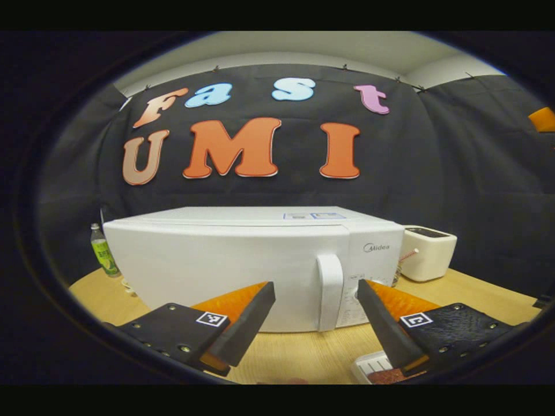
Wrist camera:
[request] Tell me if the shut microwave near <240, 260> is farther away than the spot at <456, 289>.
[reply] No
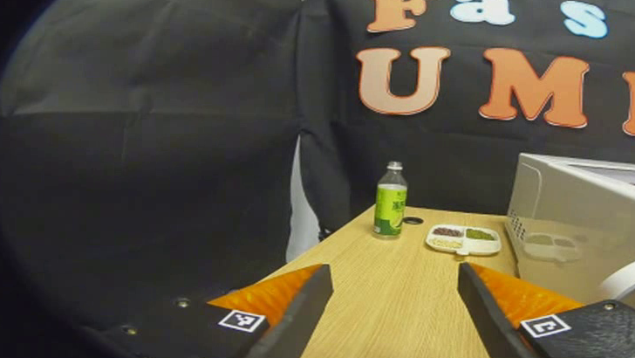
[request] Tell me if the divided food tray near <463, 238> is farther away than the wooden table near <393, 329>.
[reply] Yes
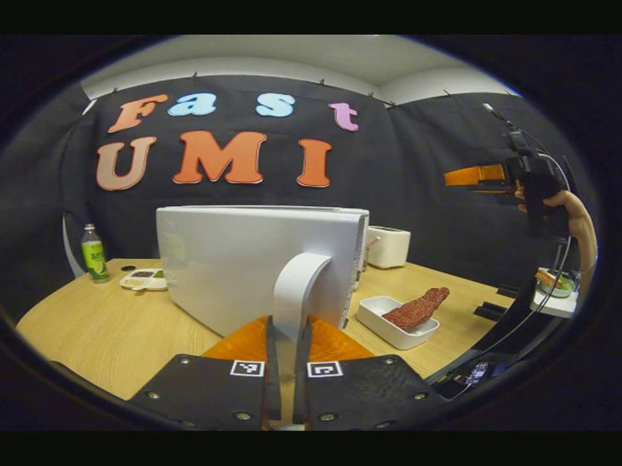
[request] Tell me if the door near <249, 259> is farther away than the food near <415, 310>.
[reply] No
